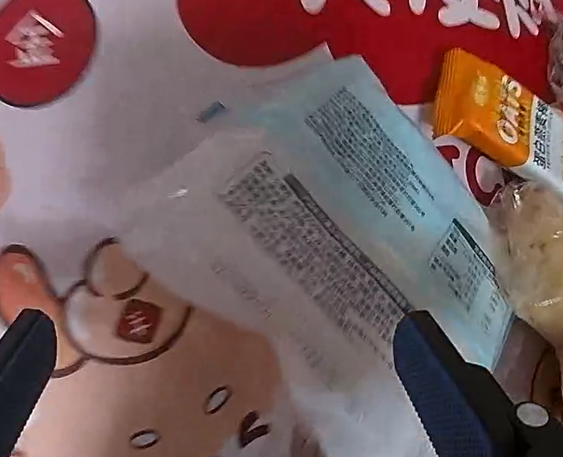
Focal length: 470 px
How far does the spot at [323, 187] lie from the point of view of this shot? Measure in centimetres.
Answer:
approx. 15.3 cm
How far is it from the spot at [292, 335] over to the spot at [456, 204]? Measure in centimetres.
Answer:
approx. 9.1 cm
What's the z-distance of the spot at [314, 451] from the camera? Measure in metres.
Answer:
approx. 0.144 m
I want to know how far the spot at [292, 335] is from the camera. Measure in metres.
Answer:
approx. 0.134 m
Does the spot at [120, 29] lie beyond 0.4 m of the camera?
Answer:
no
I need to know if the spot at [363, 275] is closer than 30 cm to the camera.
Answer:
yes
